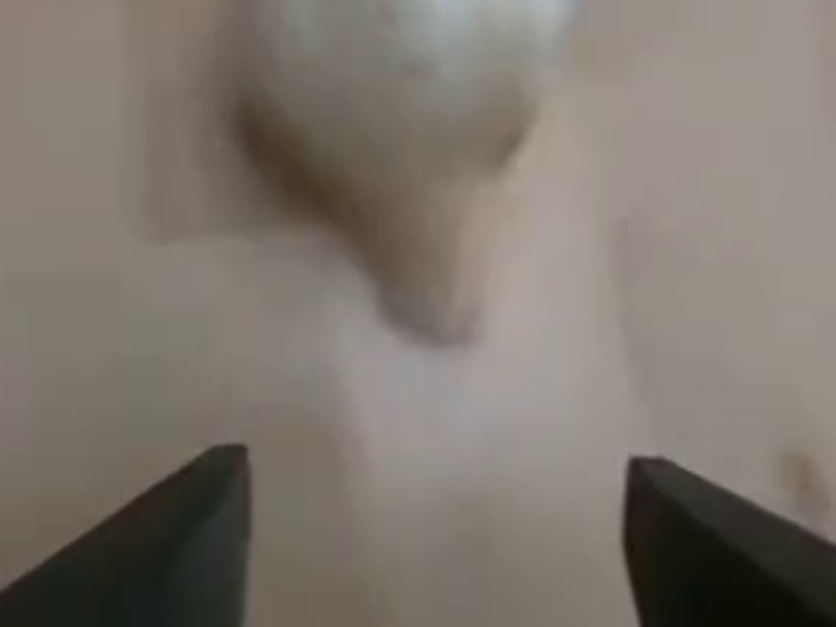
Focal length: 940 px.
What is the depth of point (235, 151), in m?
0.154
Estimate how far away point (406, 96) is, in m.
0.118
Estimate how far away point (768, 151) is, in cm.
16.3
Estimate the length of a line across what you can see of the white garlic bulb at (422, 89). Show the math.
True size: about 3.9 cm
Endpoints: (252, 37), (531, 123)
Size in the image = sqrt((531 - 252)^2 + (123 - 37)^2) = 292 px
